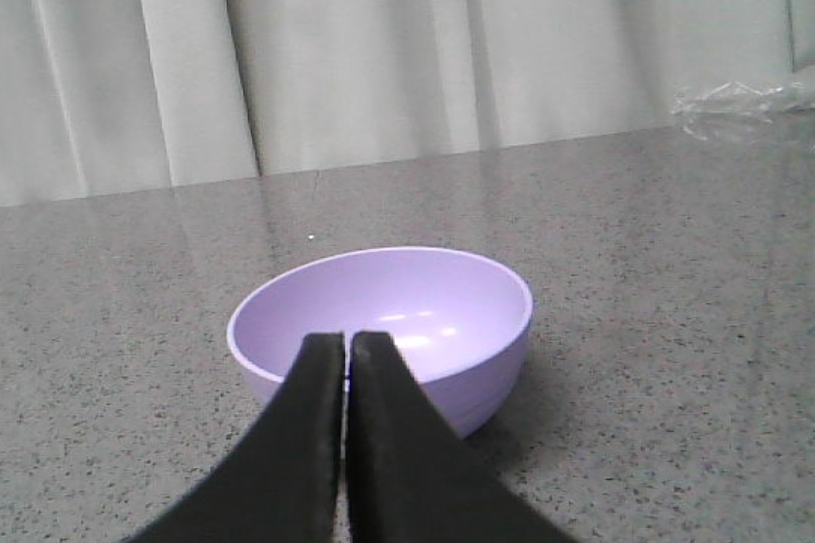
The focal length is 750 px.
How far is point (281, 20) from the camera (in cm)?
76.6
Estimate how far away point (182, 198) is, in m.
0.750
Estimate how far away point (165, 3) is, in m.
0.738
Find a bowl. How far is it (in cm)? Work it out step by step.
Location: (455, 308)
Edges: (238, 306), (524, 354)
Size in pixels = sqrt((524 - 238)^2 + (354 - 306)^2) = 290 px
Actual size ≈ 13.2 cm
Distance from the camera = focal length * actual size / size in pixels = 750 * 13.2 / 290 = 34.1 cm
